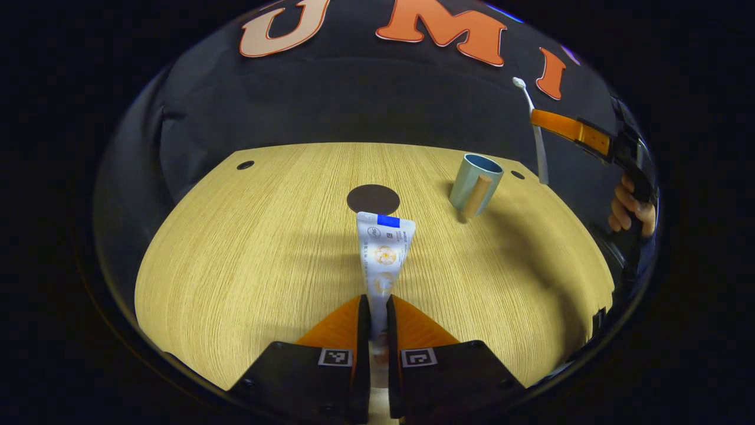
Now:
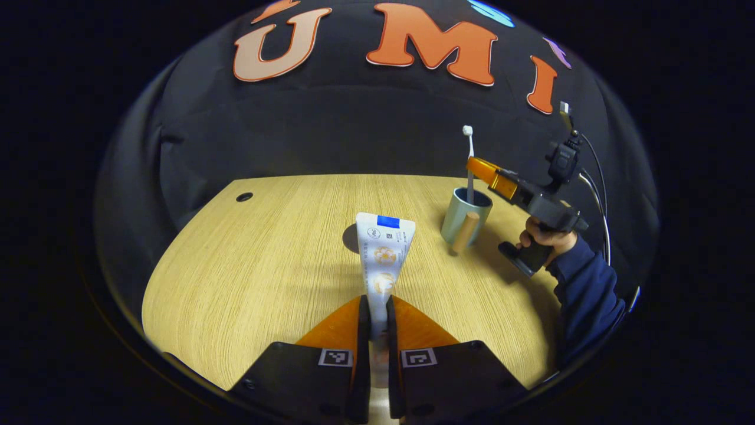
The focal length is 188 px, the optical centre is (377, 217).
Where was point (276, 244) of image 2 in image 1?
[276, 208]
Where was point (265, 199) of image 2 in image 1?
[266, 166]
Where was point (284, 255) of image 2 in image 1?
[283, 218]
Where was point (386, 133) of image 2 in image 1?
[394, 101]
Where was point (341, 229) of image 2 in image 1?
[346, 192]
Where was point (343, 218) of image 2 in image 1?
[348, 181]
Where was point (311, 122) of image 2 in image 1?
[317, 90]
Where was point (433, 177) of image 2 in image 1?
[441, 149]
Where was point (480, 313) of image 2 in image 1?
[492, 285]
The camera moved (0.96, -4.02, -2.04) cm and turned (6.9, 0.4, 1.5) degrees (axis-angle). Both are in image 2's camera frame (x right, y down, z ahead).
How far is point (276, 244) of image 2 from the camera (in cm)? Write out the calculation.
Match in image 1: (276, 208)
Lens distortion: too large to triangulate
Depth by eye ~ 36.3 cm
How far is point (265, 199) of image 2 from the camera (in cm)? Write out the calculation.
Match in image 1: (266, 166)
Lens distortion: too large to triangulate
Depth by eye ~ 50.4 cm
